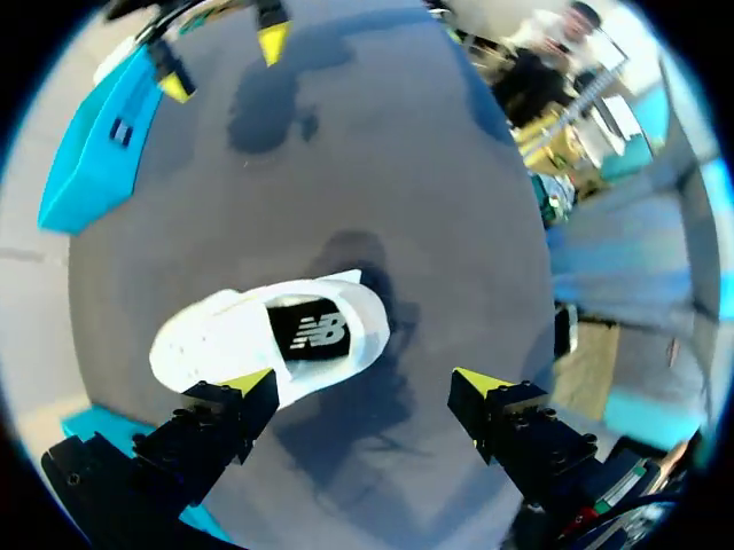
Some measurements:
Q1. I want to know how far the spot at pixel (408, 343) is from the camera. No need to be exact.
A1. Roughly 26 cm.

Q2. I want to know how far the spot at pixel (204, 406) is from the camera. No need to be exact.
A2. Roughly 6 cm.

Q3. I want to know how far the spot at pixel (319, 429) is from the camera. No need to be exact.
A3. Roughly 25 cm.

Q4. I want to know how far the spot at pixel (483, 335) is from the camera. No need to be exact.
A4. Roughly 27 cm.

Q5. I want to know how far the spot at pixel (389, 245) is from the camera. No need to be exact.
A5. Roughly 27 cm.

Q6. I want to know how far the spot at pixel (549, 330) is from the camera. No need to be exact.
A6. Roughly 27 cm.

